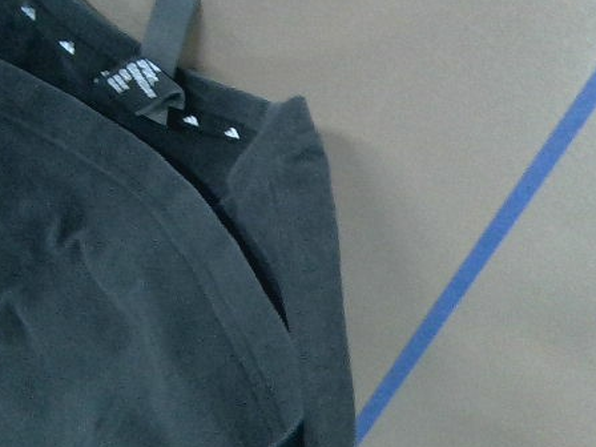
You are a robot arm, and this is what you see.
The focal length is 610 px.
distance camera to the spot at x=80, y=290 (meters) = 0.26
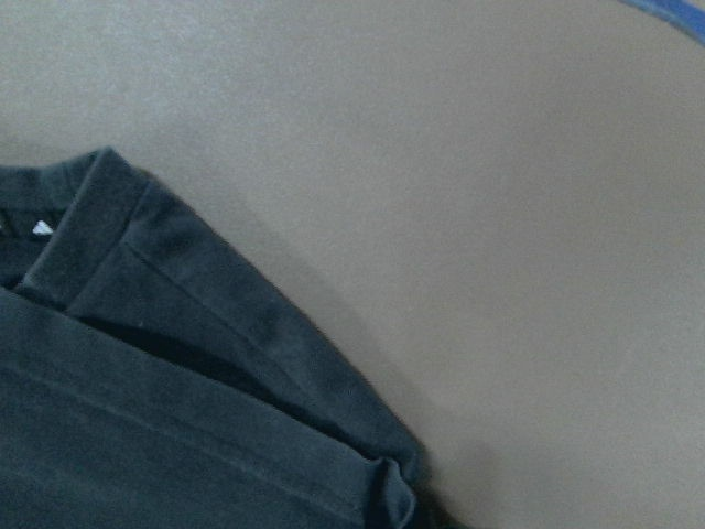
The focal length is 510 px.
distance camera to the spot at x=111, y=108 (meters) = 0.16
